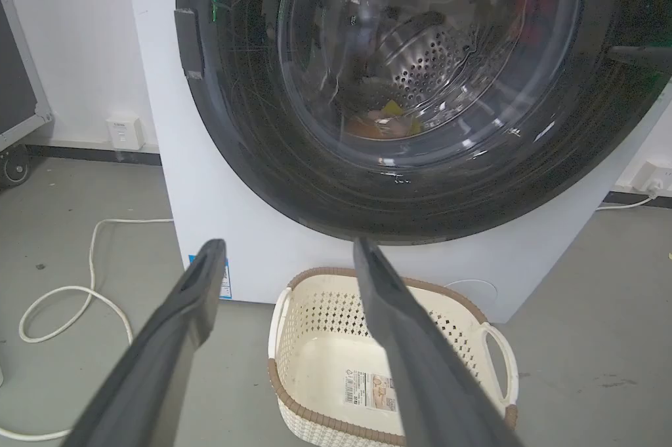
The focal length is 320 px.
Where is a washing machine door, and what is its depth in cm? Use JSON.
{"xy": [269, 177], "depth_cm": 40.4}
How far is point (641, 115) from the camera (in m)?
0.307
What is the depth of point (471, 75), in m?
0.379
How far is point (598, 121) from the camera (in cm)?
32.4
